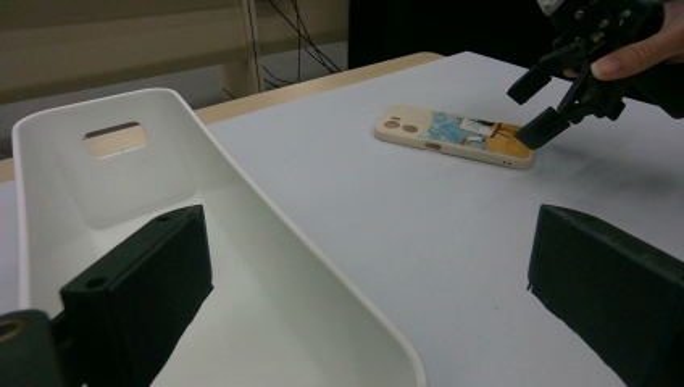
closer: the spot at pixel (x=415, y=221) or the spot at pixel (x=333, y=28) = spot at pixel (x=415, y=221)
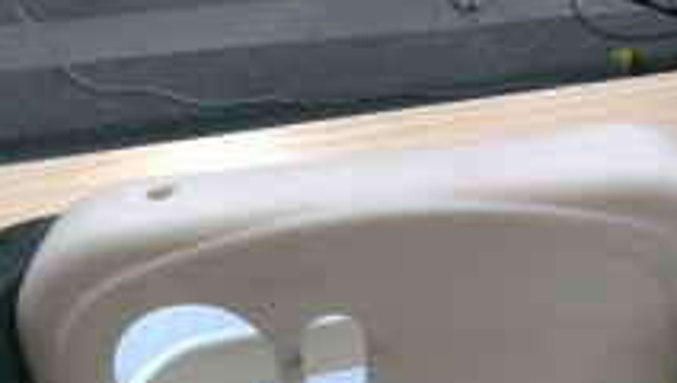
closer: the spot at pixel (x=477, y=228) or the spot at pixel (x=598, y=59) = spot at pixel (x=477, y=228)
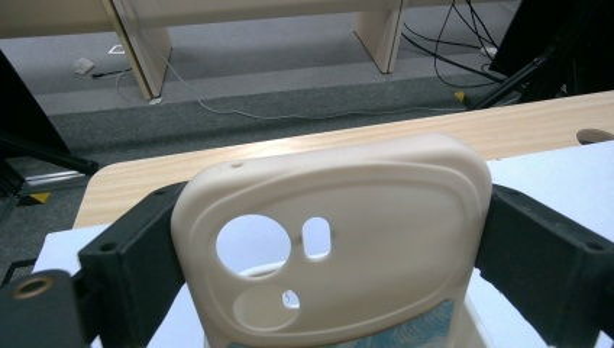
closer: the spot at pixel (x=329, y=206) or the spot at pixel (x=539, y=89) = spot at pixel (x=329, y=206)
